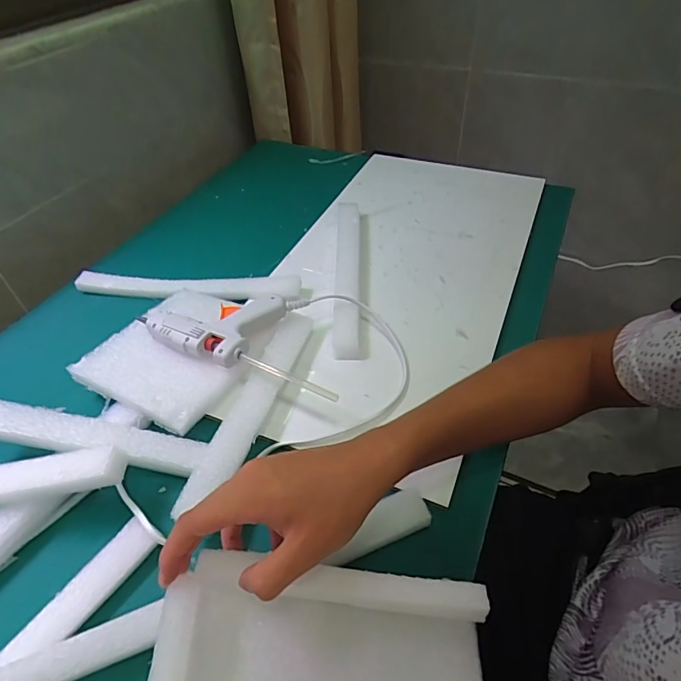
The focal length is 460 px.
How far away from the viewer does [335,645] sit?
0.966 ft

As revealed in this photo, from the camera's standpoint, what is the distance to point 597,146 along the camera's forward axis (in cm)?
102.2

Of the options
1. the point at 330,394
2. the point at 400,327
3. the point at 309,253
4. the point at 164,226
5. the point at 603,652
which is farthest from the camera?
the point at 164,226

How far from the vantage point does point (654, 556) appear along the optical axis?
1.219 ft

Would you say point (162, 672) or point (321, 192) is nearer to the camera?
point (162, 672)

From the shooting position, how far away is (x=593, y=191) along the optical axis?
3.767ft

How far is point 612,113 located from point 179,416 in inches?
40.86

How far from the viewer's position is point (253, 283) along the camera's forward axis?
587mm

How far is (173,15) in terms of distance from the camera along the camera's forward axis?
90.3cm

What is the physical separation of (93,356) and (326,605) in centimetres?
34.7

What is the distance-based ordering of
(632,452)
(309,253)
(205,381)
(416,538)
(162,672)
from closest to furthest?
1. (162,672)
2. (416,538)
3. (205,381)
4. (309,253)
5. (632,452)

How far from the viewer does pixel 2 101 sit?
642mm

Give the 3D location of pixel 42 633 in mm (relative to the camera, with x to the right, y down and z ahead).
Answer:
(-213, 210, 330)

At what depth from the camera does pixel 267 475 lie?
0.934 ft

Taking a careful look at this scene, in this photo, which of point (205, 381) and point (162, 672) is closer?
point (162, 672)

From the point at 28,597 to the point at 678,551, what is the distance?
525mm

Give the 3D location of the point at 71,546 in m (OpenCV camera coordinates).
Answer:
(-0.227, 0.174, 0.388)

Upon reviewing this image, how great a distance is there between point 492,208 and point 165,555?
62.6 centimetres

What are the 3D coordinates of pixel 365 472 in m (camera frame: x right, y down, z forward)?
(0.016, 0.084, 0.291)

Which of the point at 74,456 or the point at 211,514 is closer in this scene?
the point at 211,514

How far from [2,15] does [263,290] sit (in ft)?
2.78

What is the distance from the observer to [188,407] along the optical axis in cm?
43.1

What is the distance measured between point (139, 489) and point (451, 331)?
35.7 cm
